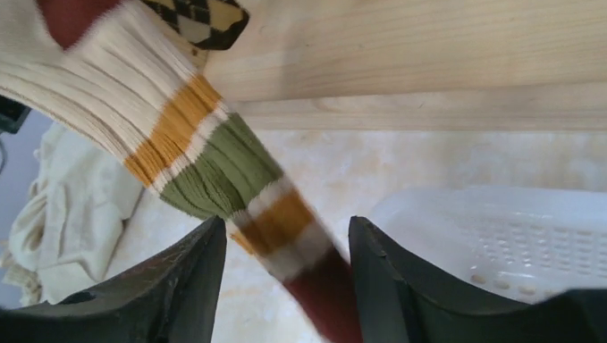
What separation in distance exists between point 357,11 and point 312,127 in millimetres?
137

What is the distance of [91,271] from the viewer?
581 mm

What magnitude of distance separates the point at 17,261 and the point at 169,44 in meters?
0.69

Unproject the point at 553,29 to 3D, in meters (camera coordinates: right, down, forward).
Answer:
(0.196, -0.111, 0.300)

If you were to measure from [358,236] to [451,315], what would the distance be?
74mm

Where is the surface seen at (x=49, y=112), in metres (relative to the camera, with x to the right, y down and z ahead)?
(-0.113, -0.026, 0.170)

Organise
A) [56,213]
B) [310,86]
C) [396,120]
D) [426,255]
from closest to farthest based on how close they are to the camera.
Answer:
1. [426,255]
2. [396,120]
3. [310,86]
4. [56,213]

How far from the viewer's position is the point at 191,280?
0.321 feet

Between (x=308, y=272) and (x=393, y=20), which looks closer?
(x=308, y=272)

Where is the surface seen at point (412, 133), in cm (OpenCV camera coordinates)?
(10.0, -3.5, 35.5)

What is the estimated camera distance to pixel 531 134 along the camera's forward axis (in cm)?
29.7

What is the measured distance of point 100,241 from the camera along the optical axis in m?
0.58

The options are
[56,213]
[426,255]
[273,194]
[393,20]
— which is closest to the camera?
[273,194]

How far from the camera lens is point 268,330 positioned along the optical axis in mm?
399

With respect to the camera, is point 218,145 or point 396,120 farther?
point 396,120

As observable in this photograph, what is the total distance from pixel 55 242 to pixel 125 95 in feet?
1.79

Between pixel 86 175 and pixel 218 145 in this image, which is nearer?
pixel 218 145

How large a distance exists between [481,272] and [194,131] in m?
0.24

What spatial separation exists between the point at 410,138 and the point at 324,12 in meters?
0.20

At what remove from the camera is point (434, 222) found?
0.24 metres

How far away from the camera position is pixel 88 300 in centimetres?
7.0

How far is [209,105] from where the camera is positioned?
0.15 meters

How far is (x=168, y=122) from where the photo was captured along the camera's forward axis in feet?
0.53
